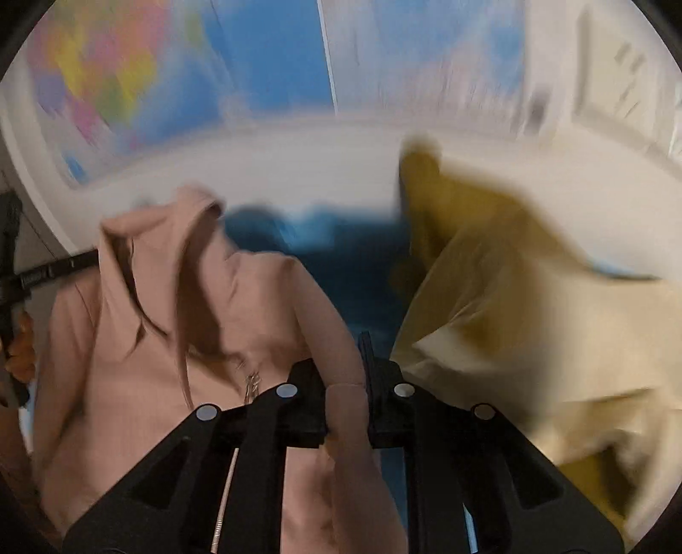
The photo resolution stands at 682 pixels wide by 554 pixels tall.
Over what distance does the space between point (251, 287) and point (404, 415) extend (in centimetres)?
10.3

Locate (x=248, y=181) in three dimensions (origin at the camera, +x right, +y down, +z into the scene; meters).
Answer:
(-0.075, -0.075, 0.193)

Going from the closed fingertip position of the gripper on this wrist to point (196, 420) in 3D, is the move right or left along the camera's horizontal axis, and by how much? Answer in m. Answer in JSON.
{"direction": "left", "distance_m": 0.042}

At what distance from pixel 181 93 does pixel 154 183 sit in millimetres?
133

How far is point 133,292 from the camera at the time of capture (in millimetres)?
161

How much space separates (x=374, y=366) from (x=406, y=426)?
0.03 meters

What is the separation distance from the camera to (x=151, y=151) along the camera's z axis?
0.19m

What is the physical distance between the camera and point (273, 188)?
0.19m

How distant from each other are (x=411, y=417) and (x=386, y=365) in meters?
0.03

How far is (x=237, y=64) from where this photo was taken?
0.11m

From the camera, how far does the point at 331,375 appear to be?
3.21 inches

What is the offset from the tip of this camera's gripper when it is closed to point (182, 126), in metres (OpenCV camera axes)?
(-0.131, -0.157, 0.031)

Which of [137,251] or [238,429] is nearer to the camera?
[238,429]

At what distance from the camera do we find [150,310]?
153 mm

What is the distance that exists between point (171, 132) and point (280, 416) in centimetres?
23.2

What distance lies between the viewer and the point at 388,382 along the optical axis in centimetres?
8.2

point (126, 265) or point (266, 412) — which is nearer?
point (266, 412)

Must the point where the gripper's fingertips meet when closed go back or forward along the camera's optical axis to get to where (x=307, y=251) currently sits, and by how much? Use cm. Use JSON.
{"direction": "forward", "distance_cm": 10.8}

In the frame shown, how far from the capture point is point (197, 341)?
156mm

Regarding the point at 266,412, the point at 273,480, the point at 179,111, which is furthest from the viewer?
the point at 179,111

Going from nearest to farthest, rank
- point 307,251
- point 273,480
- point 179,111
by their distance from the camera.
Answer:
1. point 273,480
2. point 179,111
3. point 307,251

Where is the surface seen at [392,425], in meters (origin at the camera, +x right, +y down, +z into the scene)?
(0.014, 0.042, 0.064)

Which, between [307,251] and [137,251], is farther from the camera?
[307,251]

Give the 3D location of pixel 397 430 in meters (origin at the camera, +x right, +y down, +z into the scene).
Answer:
(0.015, 0.043, 0.063)

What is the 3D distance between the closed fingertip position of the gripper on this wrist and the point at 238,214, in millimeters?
167

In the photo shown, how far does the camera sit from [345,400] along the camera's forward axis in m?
0.07
